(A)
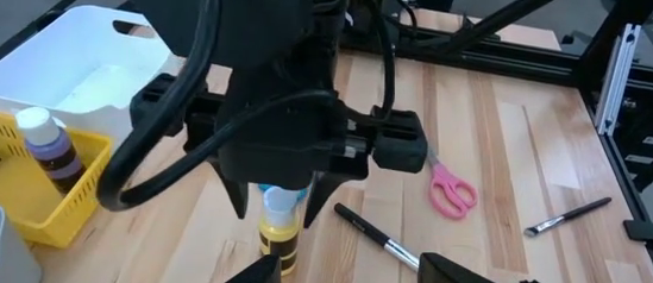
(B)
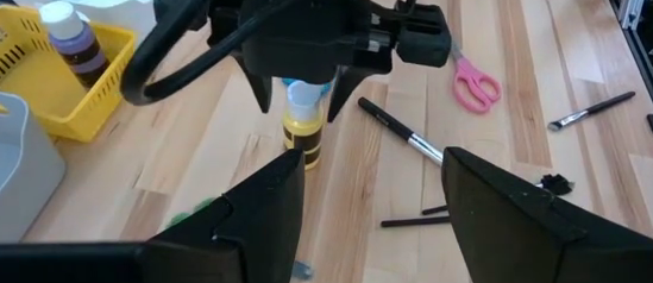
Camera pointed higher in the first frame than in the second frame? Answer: yes
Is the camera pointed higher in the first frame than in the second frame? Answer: yes
